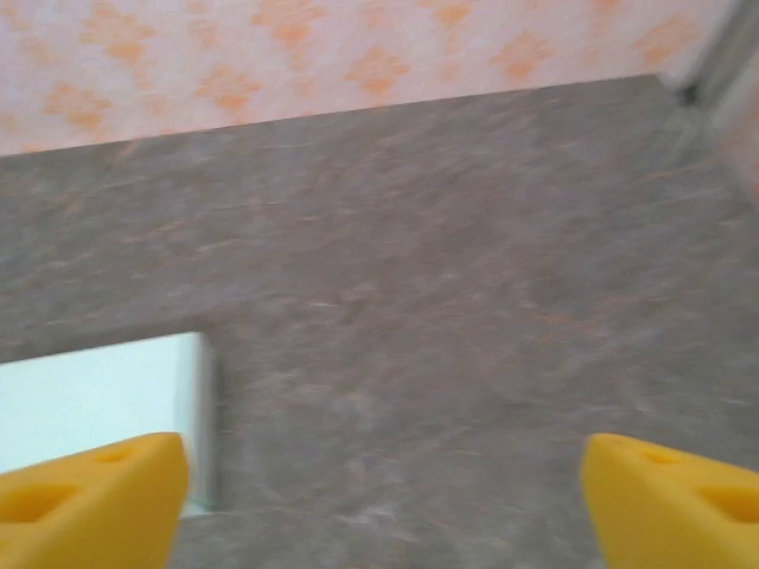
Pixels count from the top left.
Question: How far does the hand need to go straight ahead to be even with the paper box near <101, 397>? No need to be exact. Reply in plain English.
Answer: About 0.15 meters.

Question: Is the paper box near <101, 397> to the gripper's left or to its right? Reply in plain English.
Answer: From what I can see, left.

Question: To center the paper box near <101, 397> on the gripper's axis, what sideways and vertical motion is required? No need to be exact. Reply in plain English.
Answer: Move 0.17 meters to the left and 0.11 meters down.

